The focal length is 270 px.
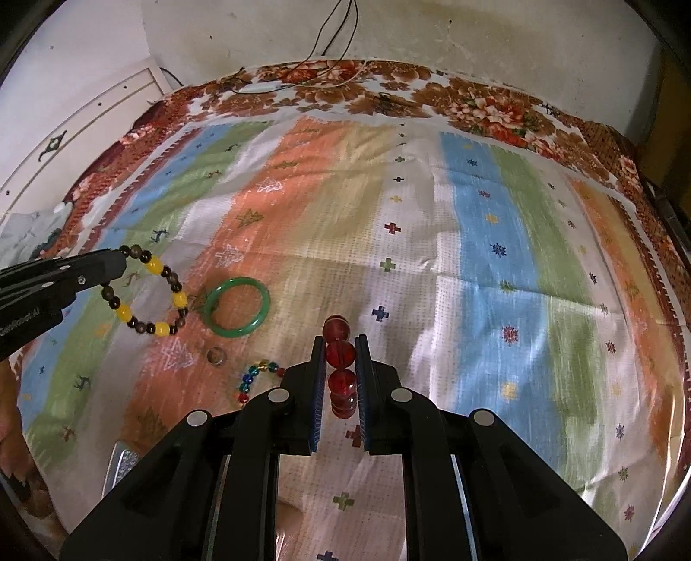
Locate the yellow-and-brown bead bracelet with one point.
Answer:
(149, 298)

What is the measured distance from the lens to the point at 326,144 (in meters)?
0.441

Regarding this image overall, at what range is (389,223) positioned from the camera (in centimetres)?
31.7

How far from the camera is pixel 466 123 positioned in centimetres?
51.8

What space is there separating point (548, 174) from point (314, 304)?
572 millimetres

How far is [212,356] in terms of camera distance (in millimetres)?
227

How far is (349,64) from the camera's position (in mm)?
661

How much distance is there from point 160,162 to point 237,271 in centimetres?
45.8

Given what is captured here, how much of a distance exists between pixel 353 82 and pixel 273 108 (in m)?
0.256

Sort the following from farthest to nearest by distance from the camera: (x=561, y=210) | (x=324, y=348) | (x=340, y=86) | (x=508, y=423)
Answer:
(x=340, y=86) → (x=561, y=210) → (x=508, y=423) → (x=324, y=348)

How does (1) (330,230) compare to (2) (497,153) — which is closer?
(1) (330,230)

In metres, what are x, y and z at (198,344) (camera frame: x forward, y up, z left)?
(0.235, -0.062, 0.147)

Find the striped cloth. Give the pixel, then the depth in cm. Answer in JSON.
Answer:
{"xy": [496, 259], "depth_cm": 28.4}

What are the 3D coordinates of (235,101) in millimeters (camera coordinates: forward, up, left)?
(640, 570, 342)

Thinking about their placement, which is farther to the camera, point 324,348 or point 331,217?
point 331,217

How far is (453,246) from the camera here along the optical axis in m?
0.292

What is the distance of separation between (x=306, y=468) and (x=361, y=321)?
0.143 m

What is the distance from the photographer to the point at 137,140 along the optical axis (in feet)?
1.872

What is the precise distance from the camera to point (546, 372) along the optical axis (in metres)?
0.205
